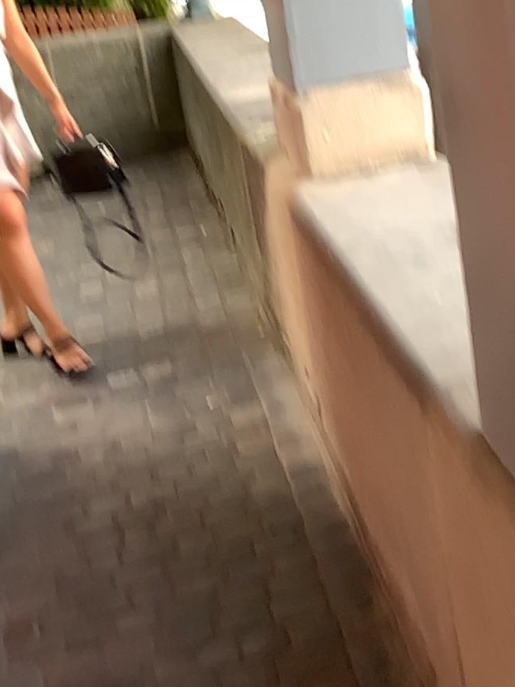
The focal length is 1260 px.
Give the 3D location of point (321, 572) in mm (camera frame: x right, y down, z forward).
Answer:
(139, 485, 2769)

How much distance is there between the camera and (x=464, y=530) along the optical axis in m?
1.72

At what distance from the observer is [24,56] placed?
4234 mm

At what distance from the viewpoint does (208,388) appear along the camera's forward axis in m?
3.86

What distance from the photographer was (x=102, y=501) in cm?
326

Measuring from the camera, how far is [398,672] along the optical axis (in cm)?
241

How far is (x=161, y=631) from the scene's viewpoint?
267 cm

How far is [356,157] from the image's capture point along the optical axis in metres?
3.12

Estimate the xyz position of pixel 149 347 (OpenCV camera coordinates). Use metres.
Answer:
(-0.36, 0.01, 4.29)

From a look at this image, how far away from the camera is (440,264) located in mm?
2200

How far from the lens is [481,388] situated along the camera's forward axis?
1540 millimetres
